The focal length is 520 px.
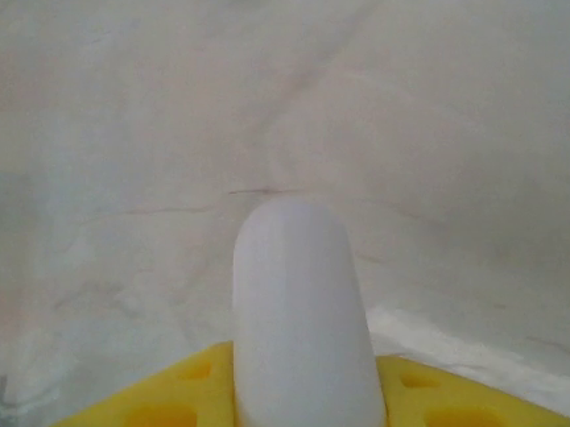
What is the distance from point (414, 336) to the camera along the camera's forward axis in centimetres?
13.8

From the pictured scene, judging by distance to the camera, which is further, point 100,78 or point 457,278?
point 100,78

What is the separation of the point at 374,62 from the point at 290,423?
95 millimetres

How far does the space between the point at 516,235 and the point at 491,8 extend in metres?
0.050

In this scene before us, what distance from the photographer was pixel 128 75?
219 millimetres

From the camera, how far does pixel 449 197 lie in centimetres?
12.3

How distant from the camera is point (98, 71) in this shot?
0.238 meters

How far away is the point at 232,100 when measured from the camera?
0.173 meters

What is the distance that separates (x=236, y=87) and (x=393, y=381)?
11.9cm

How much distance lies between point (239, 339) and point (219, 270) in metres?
0.122

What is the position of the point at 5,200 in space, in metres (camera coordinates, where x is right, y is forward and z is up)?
(-0.196, 0.372, 0.009)

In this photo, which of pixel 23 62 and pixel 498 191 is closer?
pixel 498 191

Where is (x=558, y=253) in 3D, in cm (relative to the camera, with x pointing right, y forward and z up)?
(5.8, 10.7, -0.8)

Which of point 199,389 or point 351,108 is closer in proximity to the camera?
point 199,389

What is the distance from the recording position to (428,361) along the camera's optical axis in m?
0.137

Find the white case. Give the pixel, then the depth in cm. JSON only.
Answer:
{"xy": [302, 355], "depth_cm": 7.0}

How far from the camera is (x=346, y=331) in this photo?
0.240 feet

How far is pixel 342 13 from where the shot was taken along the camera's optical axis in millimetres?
134
